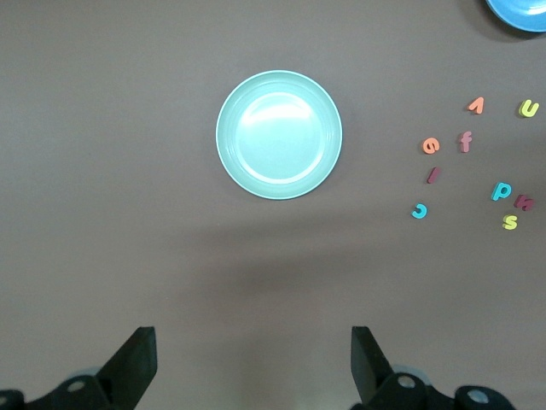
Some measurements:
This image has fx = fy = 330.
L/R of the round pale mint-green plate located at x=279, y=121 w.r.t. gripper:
right
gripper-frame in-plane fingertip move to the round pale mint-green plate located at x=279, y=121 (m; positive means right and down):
[0.016, -0.169]
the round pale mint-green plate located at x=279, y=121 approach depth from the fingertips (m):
0.382
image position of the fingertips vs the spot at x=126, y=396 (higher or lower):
higher
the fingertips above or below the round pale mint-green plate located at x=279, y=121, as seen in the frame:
below
